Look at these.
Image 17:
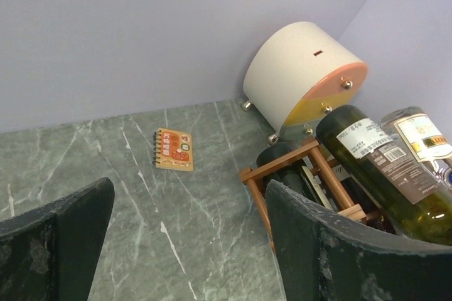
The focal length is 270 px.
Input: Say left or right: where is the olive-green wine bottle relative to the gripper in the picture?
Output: right
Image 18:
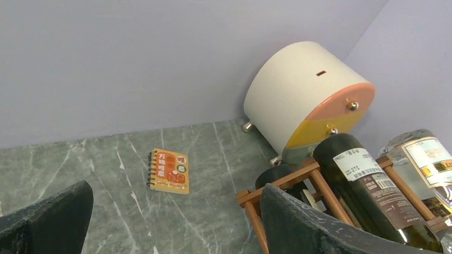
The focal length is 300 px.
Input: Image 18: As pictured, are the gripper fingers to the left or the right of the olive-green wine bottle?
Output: left
